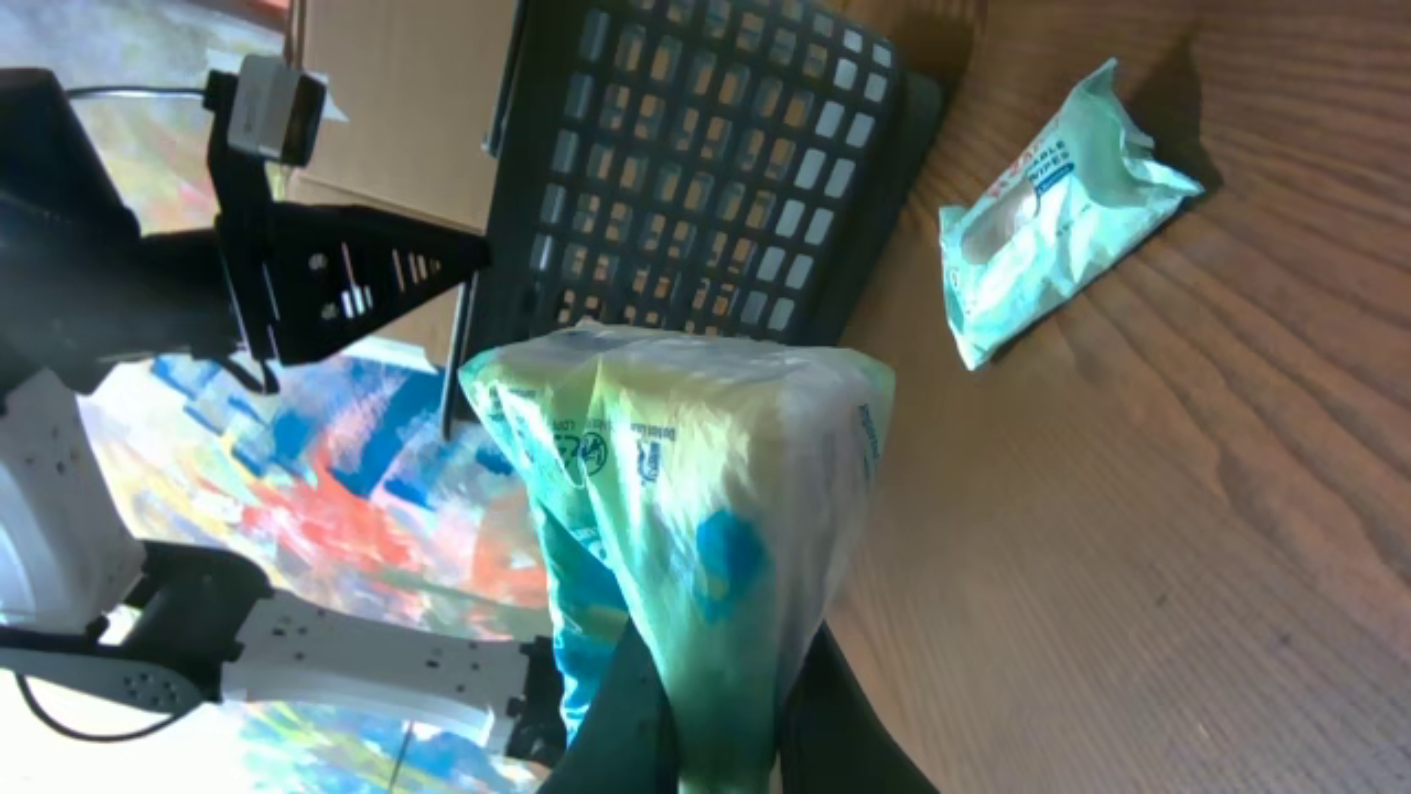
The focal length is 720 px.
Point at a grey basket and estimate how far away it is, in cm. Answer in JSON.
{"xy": [717, 122], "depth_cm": 45.8}
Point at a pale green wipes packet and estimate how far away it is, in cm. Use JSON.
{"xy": [1085, 195], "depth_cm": 26.2}
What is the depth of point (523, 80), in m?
0.426
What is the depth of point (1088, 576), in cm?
25.4
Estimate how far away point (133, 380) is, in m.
1.026
